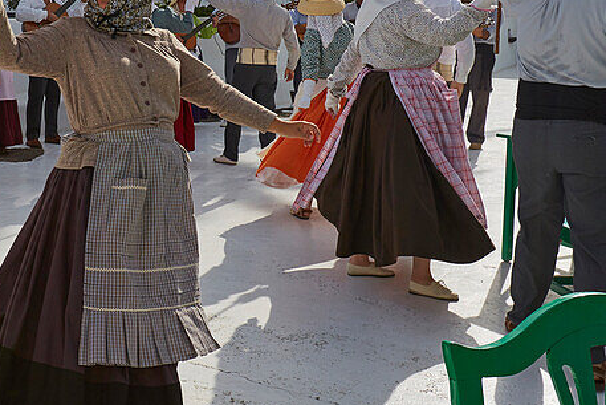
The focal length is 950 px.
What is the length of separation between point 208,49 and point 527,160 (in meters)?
11.1

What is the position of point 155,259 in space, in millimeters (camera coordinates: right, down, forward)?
(-462, 180, 2967)

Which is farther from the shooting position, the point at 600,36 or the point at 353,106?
the point at 353,106

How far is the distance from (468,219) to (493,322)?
0.51 metres

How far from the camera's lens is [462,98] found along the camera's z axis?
10.6 meters

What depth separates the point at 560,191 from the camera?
14.4 feet

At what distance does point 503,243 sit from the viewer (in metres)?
6.08

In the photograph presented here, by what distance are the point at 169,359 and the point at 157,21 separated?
6.07 meters

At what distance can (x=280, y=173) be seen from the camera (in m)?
7.37

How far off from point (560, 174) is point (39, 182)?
4898mm

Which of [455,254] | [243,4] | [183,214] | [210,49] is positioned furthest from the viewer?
[210,49]

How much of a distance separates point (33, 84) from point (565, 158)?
22.5 ft

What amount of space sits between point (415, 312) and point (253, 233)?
1.75m

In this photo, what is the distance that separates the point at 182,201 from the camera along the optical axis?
308 centimetres

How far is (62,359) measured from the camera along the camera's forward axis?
2874 mm

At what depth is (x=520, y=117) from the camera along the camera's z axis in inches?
177

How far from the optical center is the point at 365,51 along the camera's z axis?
5351 mm

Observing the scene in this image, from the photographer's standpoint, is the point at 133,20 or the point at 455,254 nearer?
the point at 133,20

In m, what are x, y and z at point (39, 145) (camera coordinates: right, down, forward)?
(-2.79, -0.59, 9.77)

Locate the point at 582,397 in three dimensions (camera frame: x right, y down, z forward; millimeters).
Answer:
(461, 324, 1738)

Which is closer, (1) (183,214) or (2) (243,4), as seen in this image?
(1) (183,214)

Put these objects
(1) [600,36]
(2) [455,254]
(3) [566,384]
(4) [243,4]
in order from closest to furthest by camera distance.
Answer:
(3) [566,384] < (1) [600,36] < (2) [455,254] < (4) [243,4]

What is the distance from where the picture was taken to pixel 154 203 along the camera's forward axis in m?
3.00
